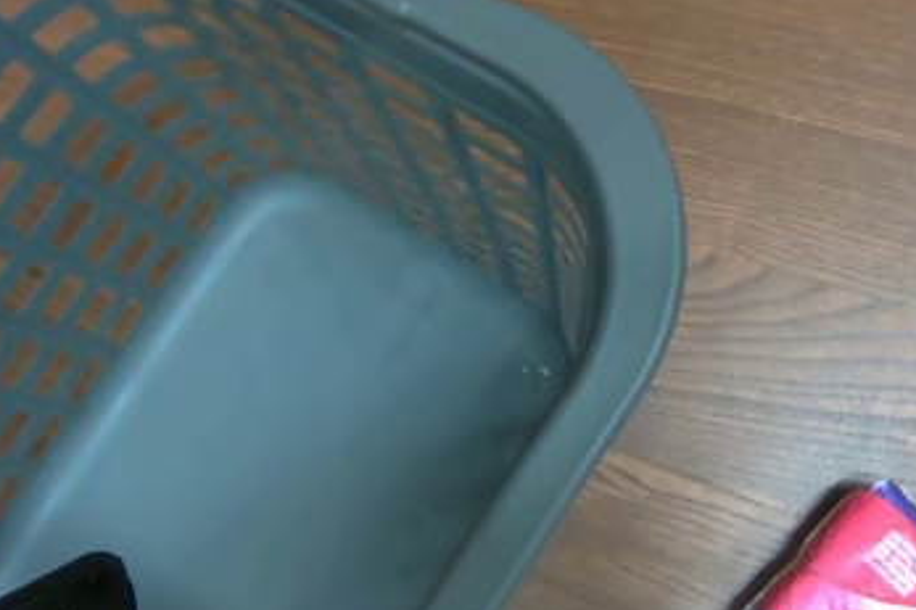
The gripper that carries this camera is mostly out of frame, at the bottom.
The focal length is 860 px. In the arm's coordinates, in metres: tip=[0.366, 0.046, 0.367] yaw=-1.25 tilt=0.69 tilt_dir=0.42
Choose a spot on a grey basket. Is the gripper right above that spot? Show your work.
Grey basket: at (64, 33)
Where the gripper would land: (620, 521)
Gap right in the image ≈ -0.218 m
Gap up in the image ≈ 0.191 m
Image right, in the arm's axes = (cos(yaw), sin(yaw)) = (cos(-1.25), sin(-1.25)) = (0.315, -0.949)
Image up, in the arm's axes = (-sin(yaw), cos(yaw)) = (0.949, 0.315)
Move = gap right × image right + gap up × image up = -0.218 × (0.315, -0.949) + 0.191 × (0.949, 0.315) = (0.113, 0.267) m
Goal = tip + move = (0.366, 0.046) + (0.113, 0.267) = (0.479, 0.313) m
Length of the move = √(0.113² + 0.267²) = 0.290 m
Lined up (within 0.02 m)? 0.290 ≥ 0.02, so no
